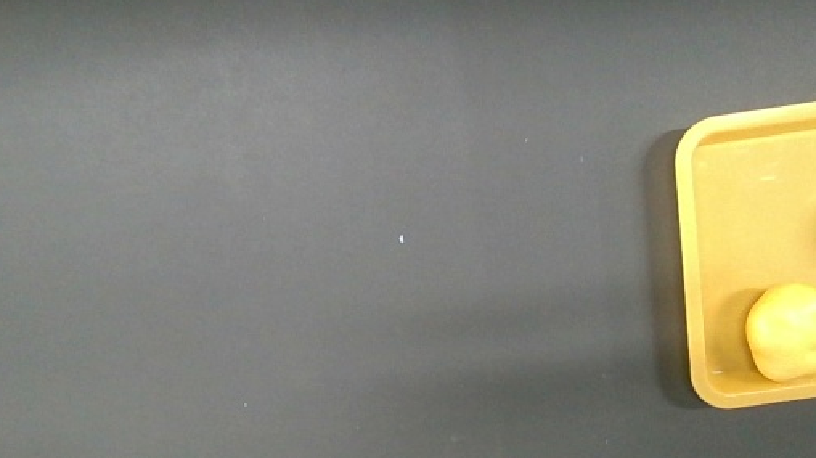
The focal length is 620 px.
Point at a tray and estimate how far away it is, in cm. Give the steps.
Location: (771, 179)
Edges: (774, 109), (795, 397)
Apparent size = √((795 − 774)² + (397 − 109)²) = 289 px
Physical size ≈ 26.0 cm
Distance from the camera = focal length × physical size / apparent size = 620 × 26.0 / 289 = 55.8 cm
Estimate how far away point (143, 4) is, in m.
0.547
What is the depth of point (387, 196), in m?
0.568
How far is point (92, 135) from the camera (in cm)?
56.4
